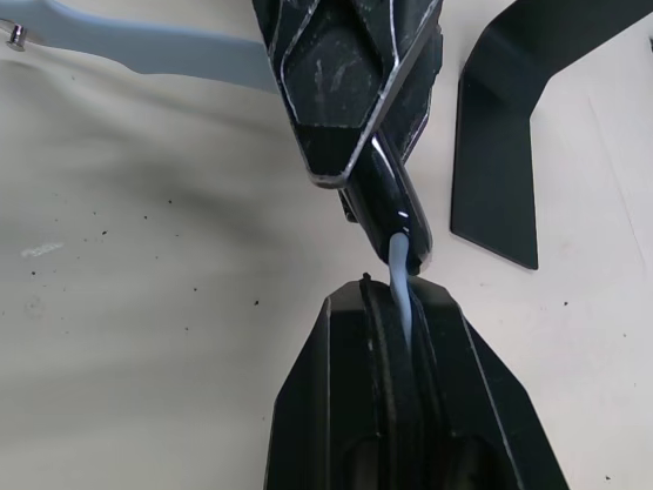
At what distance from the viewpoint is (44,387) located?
0.353 ft

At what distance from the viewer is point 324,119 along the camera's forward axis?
0.068 metres

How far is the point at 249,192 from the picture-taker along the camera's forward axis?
15.0 centimetres

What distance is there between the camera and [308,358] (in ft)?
0.235

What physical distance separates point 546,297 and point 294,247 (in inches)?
5.43

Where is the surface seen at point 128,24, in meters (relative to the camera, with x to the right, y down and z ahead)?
(-0.048, -0.054, 0.111)

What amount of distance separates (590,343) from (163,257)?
0.686 ft

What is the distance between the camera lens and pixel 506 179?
231mm

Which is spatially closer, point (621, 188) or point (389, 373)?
point (389, 373)

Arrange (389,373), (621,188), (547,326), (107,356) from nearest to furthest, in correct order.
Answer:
1. (389,373)
2. (107,356)
3. (547,326)
4. (621,188)

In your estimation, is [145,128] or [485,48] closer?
[145,128]

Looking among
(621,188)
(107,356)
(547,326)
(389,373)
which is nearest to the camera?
(389,373)

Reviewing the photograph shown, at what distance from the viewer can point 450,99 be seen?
0.228 meters

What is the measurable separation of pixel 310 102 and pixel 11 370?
0.308ft

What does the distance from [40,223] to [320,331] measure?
86 mm

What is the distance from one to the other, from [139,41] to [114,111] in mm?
31

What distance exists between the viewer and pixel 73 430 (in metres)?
0.108

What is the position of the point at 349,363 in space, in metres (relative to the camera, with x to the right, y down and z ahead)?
(0.003, 0.017, 0.066)

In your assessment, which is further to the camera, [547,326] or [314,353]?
[547,326]

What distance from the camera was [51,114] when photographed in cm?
12.7

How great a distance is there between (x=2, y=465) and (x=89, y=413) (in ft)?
0.061

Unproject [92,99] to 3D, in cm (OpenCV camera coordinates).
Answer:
(-6.9, -4.3, 13.4)

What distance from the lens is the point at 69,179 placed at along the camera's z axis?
0.408 ft
